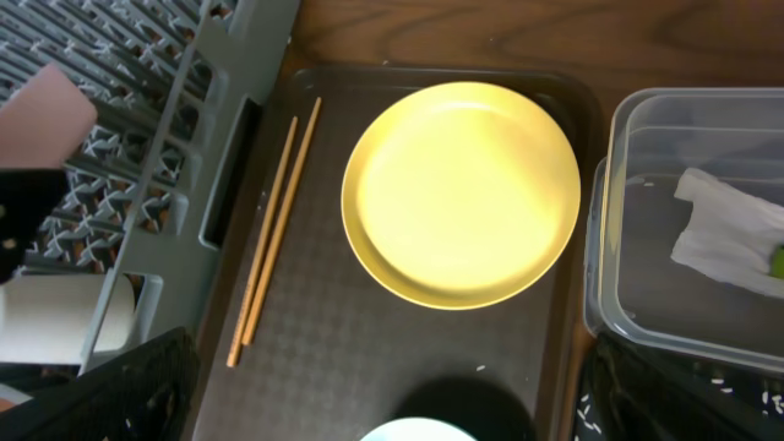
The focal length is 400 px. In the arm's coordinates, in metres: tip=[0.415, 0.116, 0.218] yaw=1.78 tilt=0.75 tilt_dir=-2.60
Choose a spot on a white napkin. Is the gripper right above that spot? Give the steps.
White napkin: pixel (730, 238)
Going straight down, the gripper lands at: (475, 342)
Error right in the image ≈ 0.164 m
Error up in the image ≈ 0.066 m
Image right, in the arm's axes = (cos(yaw), sin(yaw)) = (cos(1.78), sin(1.78)) = (-0.208, 0.978)
Image up, in the arm's axes = (-sin(yaw), cos(yaw)) = (-0.978, -0.208)
Move = error right * image right + error up * image up = 0.164 * (-0.208, 0.978) + 0.066 * (-0.978, -0.208) = (-0.099, 0.147) m
Target = tip + move = (0.415, 0.116) + (-0.099, 0.147) = (0.316, 0.263) m
Distance to move = sqrt((-0.099)^2 + 0.147^2) = 0.177 m
Lined up (within 0.02 m)? 0.177 >= 0.02, so no
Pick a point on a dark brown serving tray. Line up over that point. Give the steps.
Dark brown serving tray: pixel (352, 347)
Going straight down, the gripper lands at: (475, 342)
Error right in the image ≈ -0.099 m
Error up in the image ≈ -0.005 m
Image right, in the arm's axes = (cos(yaw), sin(yaw)) = (cos(1.78), sin(1.78)) = (-0.208, 0.978)
Image up, in the arm's axes = (-sin(yaw), cos(yaw)) = (-0.978, -0.208)
Move = error right * image right + error up * image up = -0.099 * (-0.208, 0.978) + (-0.005) * (-0.978, -0.208) = (0.025, -0.096) m
Target = tip + move = (0.415, 0.116) + (0.025, -0.096) = (0.440, 0.020) m
Distance to move = sqrt(0.025^2 + (-0.096)^2) = 0.099 m
Lined up before moving (within 0.02 m)? 0.099 >= 0.02, so no
